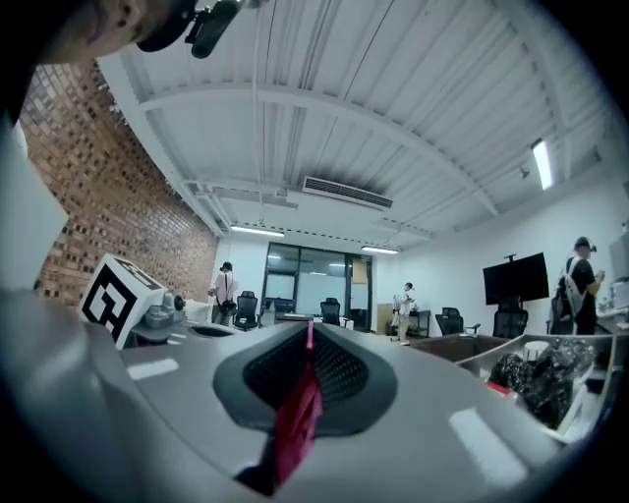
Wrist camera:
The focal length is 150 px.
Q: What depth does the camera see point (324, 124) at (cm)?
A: 149.9cm.
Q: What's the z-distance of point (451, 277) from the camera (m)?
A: 2.578m.
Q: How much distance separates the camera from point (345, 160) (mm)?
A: 1949mm.
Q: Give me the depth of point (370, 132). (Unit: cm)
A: 152.3cm.
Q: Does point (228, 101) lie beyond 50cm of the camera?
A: Yes.
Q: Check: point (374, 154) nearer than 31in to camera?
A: No.
